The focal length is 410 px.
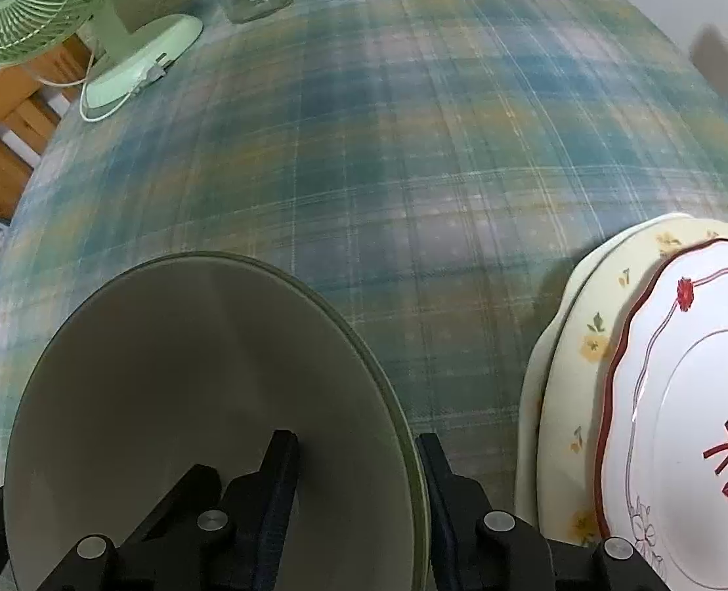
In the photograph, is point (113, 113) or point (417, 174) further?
point (113, 113)

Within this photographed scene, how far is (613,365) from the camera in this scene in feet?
0.372

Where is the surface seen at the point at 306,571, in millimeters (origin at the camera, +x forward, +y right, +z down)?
(99, -17, 81)

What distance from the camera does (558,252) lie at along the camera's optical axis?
0.186m

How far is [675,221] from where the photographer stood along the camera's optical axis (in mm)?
141

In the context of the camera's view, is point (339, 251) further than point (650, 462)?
Yes

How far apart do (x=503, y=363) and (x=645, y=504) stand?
87 mm

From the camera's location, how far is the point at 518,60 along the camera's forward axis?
0.257 m

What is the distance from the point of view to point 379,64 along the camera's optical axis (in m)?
0.275

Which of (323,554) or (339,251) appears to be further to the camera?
(339,251)

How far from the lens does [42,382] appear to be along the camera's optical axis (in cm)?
9.4

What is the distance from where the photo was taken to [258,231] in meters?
0.223

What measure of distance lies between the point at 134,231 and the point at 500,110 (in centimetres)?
25.8

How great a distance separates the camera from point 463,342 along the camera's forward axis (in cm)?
17.7

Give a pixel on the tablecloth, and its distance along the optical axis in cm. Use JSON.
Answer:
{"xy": [390, 155], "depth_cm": 23.0}

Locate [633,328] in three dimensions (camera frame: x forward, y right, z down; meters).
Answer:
(0.116, 0.092, 0.009)

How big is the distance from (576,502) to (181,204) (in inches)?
10.60

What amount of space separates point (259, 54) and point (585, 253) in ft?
1.040
